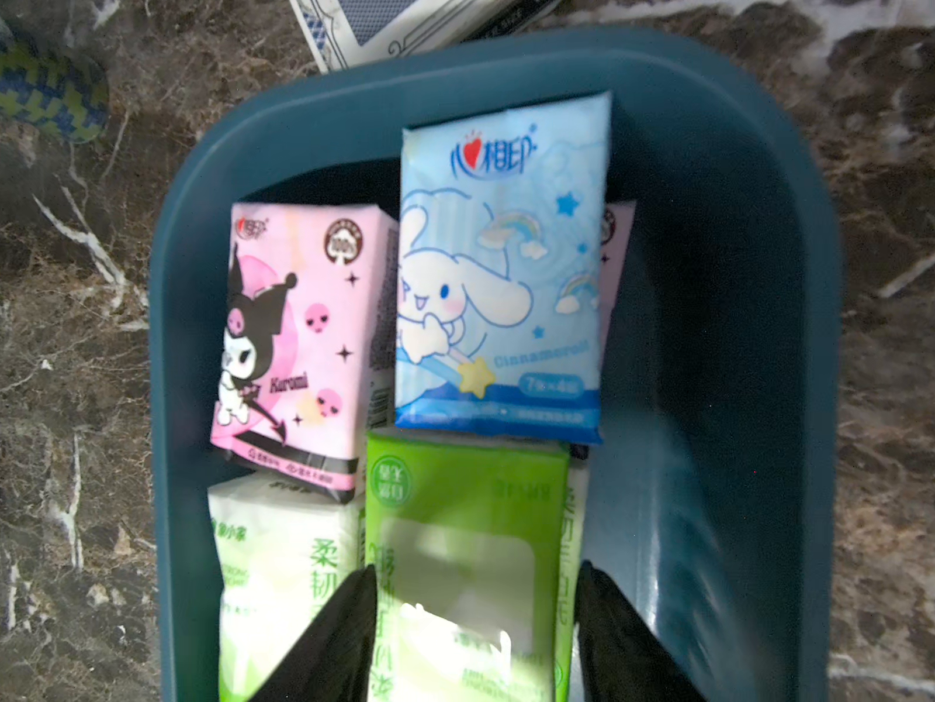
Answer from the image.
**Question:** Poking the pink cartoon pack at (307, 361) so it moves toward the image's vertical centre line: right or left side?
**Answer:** Left

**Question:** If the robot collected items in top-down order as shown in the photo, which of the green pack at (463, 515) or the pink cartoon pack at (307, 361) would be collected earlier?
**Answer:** The pink cartoon pack

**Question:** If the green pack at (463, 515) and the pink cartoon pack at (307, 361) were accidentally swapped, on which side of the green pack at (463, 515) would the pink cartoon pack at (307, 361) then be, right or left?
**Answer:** Right

